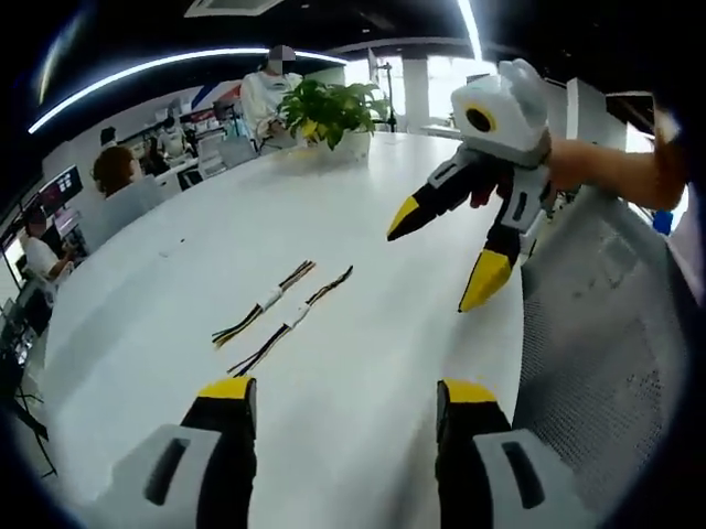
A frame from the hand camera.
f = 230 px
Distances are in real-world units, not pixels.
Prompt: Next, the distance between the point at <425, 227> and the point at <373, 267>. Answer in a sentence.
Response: The point at <425, 227> and the point at <373, 267> are 13.6 centimeters apart.

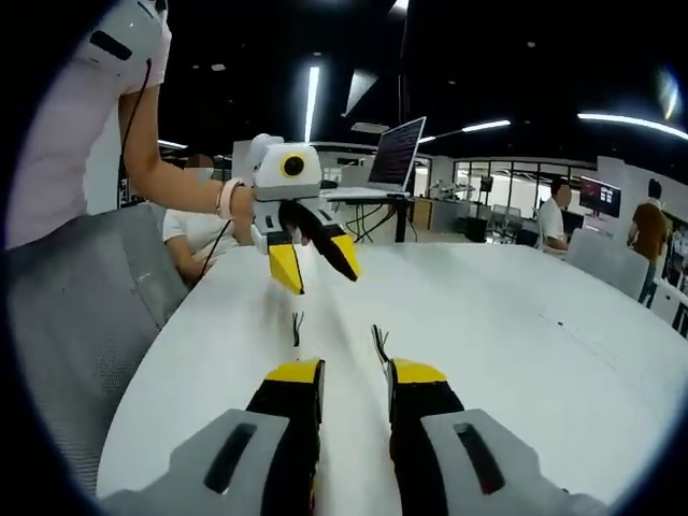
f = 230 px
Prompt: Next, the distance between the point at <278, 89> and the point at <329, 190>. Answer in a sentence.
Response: The point at <278, 89> and the point at <329, 190> are 367.8 centimeters apart.

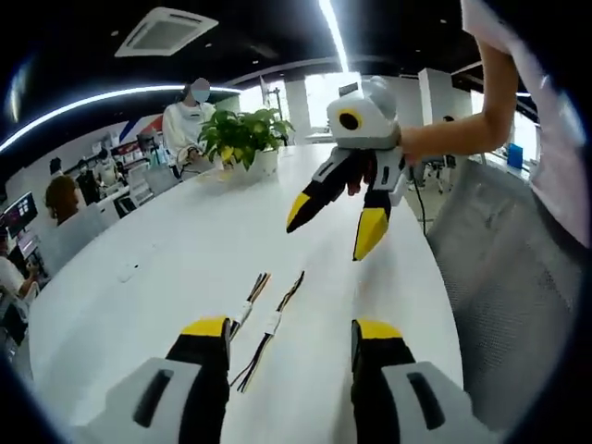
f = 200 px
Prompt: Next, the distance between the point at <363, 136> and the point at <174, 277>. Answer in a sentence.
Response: The point at <363, 136> and the point at <174, 277> are 36.9 centimeters apart.

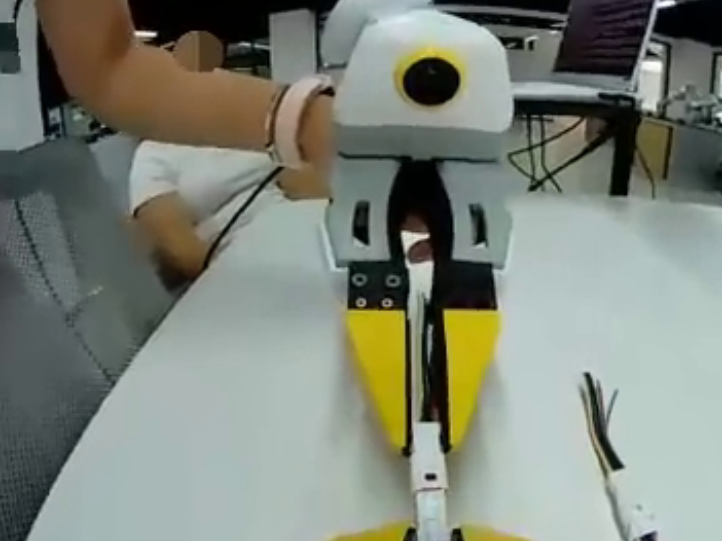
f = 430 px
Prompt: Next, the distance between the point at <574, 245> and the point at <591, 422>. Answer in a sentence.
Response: The point at <574, 245> and the point at <591, 422> are 24.4 centimeters apart.

